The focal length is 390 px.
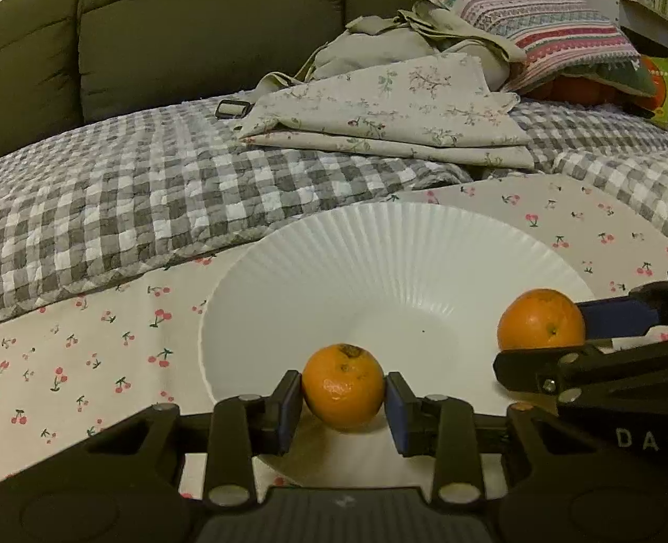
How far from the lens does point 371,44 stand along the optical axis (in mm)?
562

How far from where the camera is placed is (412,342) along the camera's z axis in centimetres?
22.3

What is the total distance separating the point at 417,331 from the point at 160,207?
22.8 cm

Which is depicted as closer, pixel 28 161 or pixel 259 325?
pixel 259 325

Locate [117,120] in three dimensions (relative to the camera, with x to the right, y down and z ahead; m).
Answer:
(-0.400, -0.283, 0.607)

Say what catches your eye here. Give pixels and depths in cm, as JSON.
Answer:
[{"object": "white ribbed plate", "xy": [391, 255], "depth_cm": 26.0}, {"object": "striped pillow", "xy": [533, 24], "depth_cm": 46.3}, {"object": "small orange", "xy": [343, 382], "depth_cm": 14.1}, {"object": "grey checked quilt", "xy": [101, 208], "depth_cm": 29.4}, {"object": "folded floral sheet", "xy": [391, 108], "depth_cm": 45.5}]

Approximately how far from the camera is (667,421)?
5.8 centimetres

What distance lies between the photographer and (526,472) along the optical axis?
2.55 inches

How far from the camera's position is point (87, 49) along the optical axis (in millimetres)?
613

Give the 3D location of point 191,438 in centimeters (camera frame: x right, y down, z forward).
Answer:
(-3.6, 4.1, 8.7)

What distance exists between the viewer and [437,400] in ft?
0.343

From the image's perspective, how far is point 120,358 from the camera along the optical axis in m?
0.224

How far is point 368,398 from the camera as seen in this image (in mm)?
141

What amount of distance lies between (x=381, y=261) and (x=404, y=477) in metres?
0.152

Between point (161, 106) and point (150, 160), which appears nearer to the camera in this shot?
point (150, 160)

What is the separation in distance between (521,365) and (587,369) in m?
0.043

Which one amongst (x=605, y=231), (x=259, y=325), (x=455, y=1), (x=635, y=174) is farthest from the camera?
(x=455, y=1)

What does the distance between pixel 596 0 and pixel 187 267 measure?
1.531 m
